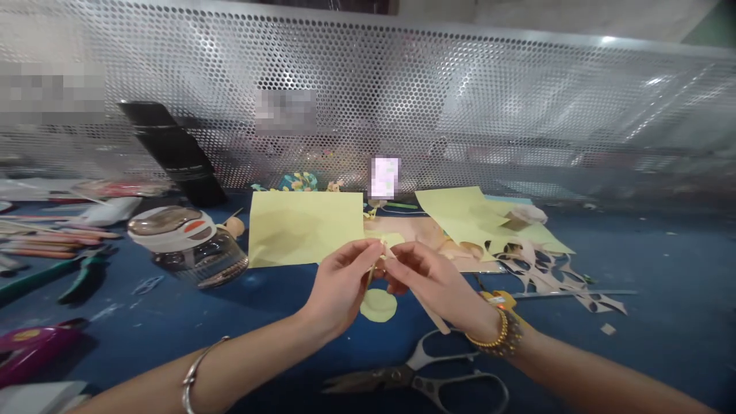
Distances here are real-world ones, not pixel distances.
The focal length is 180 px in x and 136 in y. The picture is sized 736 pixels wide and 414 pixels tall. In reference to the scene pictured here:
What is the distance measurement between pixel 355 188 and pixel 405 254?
358 millimetres

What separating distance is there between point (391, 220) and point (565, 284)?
1.234 ft

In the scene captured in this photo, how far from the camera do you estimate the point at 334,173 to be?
1.755 ft

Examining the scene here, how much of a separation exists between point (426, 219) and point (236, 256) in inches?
17.58

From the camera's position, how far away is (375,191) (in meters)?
0.524

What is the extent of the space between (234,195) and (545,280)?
2.732ft

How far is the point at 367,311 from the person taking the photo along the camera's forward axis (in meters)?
0.276

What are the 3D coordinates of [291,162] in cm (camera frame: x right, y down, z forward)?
(-23.8, -17.6, 54.4)

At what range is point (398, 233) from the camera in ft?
1.448

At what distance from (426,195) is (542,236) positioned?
0.310 meters

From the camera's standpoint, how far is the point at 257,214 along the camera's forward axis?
1.187ft

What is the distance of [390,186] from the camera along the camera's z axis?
0.508m

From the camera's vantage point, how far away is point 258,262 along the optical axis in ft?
1.123

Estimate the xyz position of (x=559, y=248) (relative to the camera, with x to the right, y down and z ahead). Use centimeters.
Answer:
(43.5, 12.8, 41.7)

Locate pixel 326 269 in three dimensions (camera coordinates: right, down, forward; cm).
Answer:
(-4.9, 9.2, 19.9)

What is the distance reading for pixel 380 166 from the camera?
504mm

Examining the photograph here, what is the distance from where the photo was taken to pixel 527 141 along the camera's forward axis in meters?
0.483
